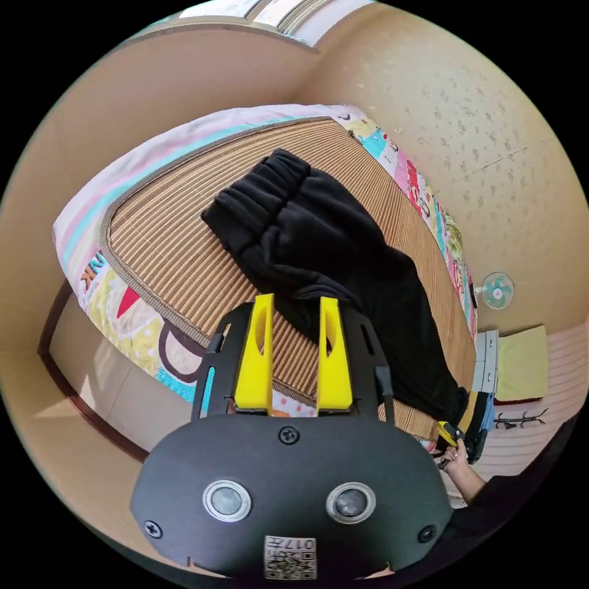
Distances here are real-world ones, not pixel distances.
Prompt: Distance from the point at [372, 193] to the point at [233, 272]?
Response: 47.7 centimetres

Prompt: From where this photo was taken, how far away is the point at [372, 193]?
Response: 43.5 centimetres

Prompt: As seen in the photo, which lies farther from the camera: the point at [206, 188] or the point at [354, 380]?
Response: the point at [206, 188]

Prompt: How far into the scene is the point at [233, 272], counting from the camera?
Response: 21.1 centimetres

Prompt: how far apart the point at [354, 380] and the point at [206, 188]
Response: 29.0 centimetres

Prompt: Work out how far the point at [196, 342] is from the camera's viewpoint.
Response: 17.6 centimetres

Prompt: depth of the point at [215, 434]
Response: 4.4 centimetres

